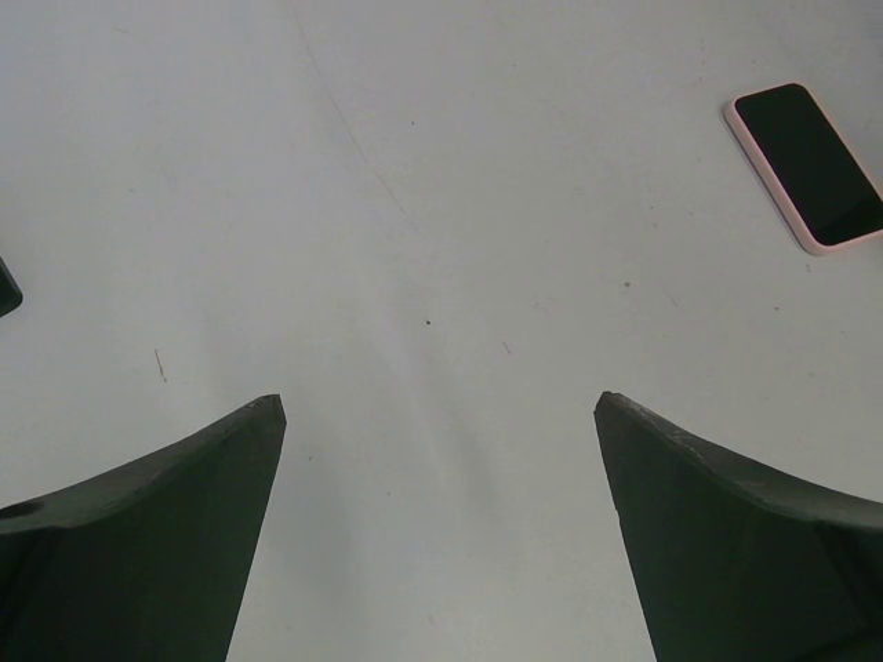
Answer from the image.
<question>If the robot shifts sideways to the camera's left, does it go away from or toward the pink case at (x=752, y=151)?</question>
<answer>Away from</answer>
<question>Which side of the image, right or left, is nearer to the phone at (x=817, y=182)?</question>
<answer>Right</answer>
